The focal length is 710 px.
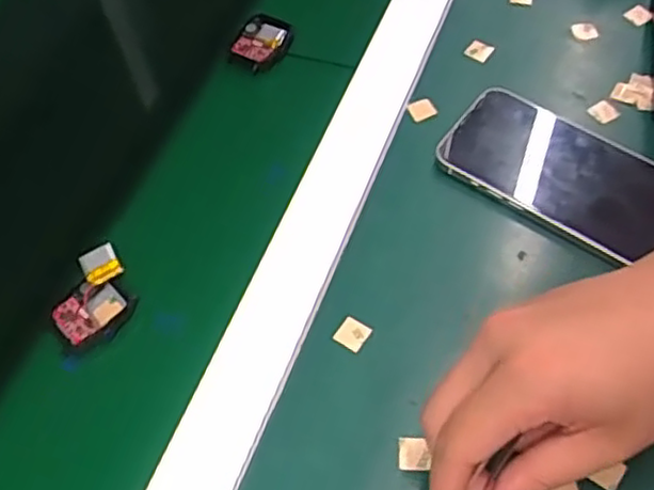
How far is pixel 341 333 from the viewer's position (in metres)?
0.376

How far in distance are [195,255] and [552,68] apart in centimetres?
28.9

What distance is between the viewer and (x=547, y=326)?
0.907 ft

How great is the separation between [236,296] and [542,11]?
1.008ft

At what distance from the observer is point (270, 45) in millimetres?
493

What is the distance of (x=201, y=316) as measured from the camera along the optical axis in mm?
548

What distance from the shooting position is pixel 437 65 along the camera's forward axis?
473 millimetres

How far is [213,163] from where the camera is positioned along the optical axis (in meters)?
0.520

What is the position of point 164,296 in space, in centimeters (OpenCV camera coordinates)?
(-12.5, 4.0, 54.4)

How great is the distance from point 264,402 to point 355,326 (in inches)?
12.88

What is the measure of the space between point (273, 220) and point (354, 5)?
0.556 feet

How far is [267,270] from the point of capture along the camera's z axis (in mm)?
671

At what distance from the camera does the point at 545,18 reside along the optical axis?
1.632 feet

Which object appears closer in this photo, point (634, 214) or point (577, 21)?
point (634, 214)

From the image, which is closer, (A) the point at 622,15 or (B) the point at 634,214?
(B) the point at 634,214

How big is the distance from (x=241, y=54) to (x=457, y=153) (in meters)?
0.173

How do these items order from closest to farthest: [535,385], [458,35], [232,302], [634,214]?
1. [535,385]
2. [634,214]
3. [458,35]
4. [232,302]

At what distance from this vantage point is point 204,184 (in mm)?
526

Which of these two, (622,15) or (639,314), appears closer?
(639,314)

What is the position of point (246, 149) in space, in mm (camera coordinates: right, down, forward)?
(-59, -69, 515)

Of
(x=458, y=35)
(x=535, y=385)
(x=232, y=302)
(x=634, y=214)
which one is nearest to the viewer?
(x=535, y=385)

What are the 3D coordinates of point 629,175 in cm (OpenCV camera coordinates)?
(17.7, -4.0, 41.3)

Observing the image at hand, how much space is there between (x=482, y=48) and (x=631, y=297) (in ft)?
0.814
